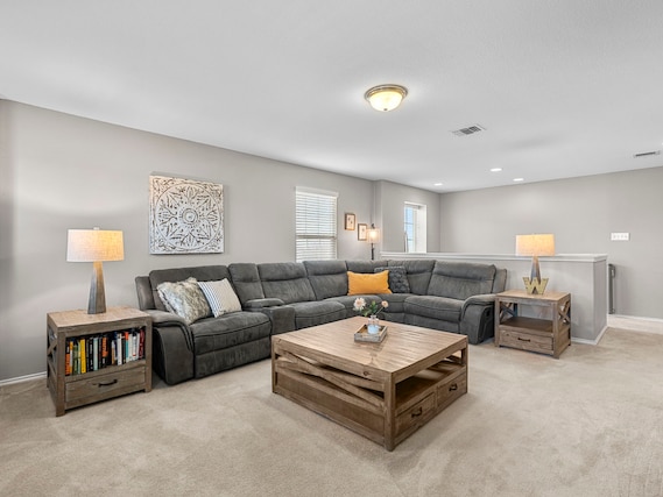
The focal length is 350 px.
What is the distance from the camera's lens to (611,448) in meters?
2.09

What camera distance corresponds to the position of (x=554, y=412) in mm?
2526

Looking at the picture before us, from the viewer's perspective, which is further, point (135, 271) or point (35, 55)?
point (135, 271)

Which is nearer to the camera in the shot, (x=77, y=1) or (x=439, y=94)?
(x=77, y=1)

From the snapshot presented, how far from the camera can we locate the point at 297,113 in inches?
132

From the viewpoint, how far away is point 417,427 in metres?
2.25

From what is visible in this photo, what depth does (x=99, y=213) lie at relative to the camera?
3.40 metres

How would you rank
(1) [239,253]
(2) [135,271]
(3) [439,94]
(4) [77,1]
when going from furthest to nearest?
(1) [239,253]
(2) [135,271]
(3) [439,94]
(4) [77,1]

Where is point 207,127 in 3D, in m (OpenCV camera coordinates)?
(-1.31, -1.28, 3.67)

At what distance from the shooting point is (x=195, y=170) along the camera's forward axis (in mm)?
4156

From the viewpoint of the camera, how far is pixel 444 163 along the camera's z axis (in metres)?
5.44

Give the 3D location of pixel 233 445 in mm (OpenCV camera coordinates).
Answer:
(-582, 1165, 2059)

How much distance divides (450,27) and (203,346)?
3.00 meters

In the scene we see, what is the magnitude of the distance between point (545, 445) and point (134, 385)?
2.89 metres

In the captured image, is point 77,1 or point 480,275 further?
point 480,275

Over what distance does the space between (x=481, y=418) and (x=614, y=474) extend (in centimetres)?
71

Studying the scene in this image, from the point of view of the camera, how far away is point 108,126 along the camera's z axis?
349cm

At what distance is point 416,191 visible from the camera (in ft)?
25.0

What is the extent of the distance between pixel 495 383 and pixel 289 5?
315 centimetres

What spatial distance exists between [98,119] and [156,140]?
58cm

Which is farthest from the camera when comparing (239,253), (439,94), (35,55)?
(239,253)

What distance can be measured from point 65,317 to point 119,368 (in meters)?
0.62

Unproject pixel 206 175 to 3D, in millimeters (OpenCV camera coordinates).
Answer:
(-1538, -904, 4262)
